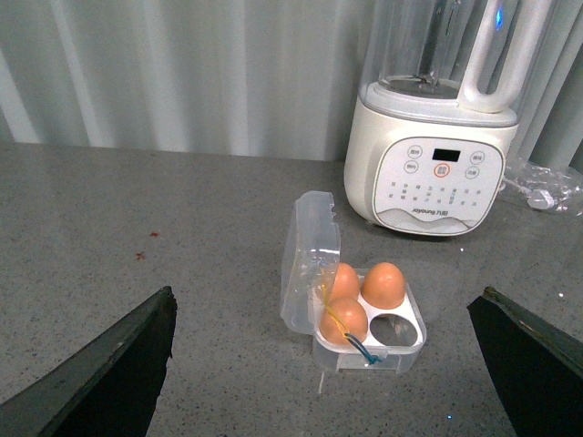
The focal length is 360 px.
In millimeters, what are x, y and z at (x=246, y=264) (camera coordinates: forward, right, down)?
(433, -53, 48)

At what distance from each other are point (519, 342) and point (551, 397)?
0.012 metres

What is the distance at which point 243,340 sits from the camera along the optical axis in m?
0.336

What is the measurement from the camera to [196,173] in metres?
0.661

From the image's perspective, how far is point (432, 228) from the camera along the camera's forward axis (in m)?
0.465

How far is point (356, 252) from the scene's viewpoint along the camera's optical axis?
0.473 metres

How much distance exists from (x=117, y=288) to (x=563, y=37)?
718 mm

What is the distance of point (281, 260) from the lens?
0.443 metres

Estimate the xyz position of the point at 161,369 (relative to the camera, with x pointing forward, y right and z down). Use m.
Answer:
(0.091, -0.032, 0.036)

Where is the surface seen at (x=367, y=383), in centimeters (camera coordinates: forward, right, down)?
(30.5, 6.4, 13.5)

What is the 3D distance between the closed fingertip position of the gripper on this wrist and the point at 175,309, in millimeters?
42

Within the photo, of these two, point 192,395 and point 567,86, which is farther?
point 567,86

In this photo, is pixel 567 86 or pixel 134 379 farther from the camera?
pixel 567 86

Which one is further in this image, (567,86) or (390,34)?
(567,86)

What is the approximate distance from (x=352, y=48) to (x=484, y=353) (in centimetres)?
60.3

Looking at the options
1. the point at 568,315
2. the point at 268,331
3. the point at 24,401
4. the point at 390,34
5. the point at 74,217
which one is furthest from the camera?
the point at 74,217

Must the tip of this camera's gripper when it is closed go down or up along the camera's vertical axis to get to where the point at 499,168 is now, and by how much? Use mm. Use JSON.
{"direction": "up", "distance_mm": 85}

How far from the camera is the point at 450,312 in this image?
1.265 ft

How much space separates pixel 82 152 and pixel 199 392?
0.615m

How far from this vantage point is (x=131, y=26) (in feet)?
1.968

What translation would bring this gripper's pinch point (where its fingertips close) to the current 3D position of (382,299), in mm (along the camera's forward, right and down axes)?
(226, 73, 46)

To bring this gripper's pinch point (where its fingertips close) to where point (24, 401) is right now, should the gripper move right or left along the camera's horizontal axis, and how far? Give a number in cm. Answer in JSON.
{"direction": "left", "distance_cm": 5.4}

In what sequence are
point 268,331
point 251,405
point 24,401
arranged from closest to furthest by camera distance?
point 24,401 → point 251,405 → point 268,331

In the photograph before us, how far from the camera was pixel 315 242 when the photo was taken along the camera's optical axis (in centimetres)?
25.2

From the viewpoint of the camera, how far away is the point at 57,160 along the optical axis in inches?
26.74

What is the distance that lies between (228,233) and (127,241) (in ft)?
0.416

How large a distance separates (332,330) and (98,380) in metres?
0.253
